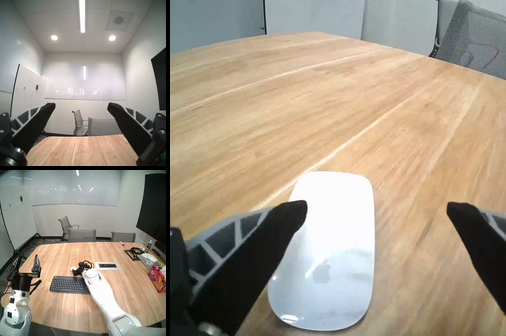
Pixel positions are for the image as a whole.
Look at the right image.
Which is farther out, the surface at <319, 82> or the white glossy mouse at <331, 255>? It would be the surface at <319, 82>.
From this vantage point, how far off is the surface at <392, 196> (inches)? 7.1 in from the camera.
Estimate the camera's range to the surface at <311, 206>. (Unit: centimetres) Looks like 15.8 cm.
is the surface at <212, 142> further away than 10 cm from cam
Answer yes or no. yes
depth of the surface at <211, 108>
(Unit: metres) The surface at <211, 108> sits about 0.273 m away.
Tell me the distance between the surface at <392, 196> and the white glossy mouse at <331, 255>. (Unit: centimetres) Straight line: 7.4 cm.
